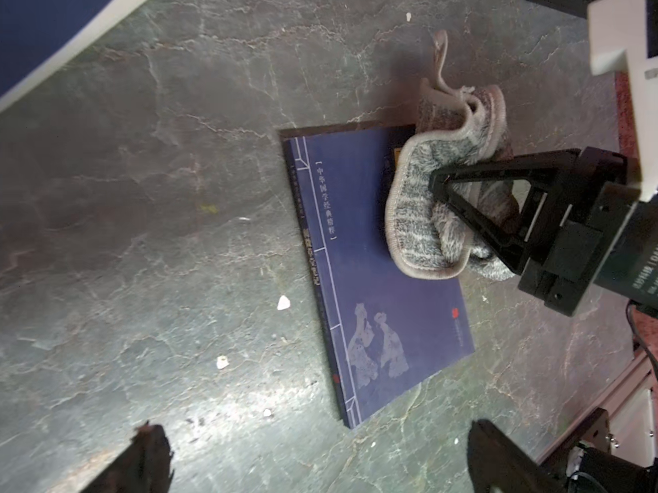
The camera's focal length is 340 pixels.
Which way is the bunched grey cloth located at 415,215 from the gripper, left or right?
Right

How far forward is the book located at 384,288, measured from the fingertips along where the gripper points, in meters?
0.147 m

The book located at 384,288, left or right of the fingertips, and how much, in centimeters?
4.8 cm right

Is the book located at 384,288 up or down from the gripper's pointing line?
Down

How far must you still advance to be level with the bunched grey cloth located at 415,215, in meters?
0.155 m

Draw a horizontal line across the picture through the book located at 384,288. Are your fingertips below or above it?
Below

